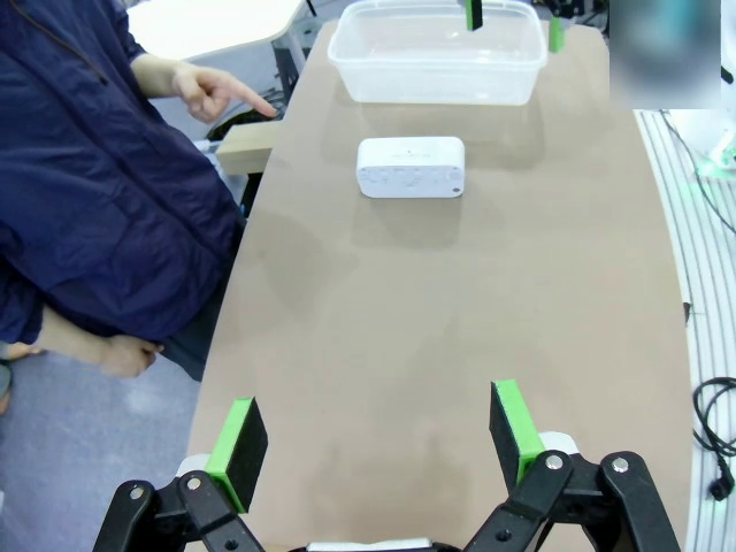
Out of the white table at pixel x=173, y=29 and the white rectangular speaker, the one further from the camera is the white table.
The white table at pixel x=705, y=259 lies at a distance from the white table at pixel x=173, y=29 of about 141.4 centimeters.
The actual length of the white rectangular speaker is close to 13.1 centimeters.
